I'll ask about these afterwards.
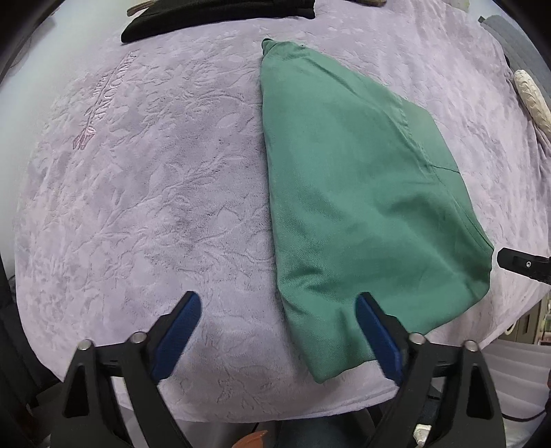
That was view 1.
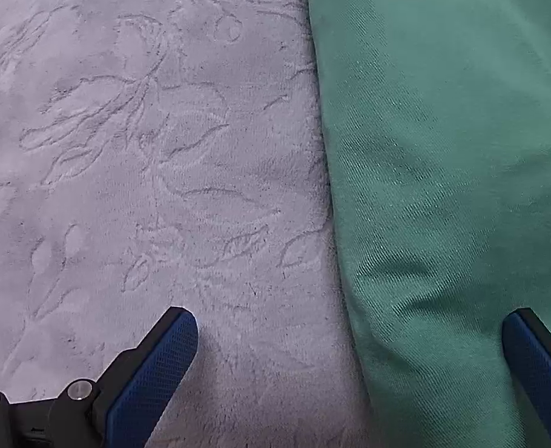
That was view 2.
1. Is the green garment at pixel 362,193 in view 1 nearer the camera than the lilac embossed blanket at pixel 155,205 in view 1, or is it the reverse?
green garment
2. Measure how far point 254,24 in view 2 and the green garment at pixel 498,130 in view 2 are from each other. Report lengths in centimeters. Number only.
12.0
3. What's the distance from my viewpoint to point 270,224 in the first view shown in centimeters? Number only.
19.3
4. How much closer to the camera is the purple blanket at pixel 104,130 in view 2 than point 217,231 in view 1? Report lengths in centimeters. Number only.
3.9
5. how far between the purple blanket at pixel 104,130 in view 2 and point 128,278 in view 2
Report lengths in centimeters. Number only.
6.6
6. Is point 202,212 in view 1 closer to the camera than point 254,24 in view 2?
No
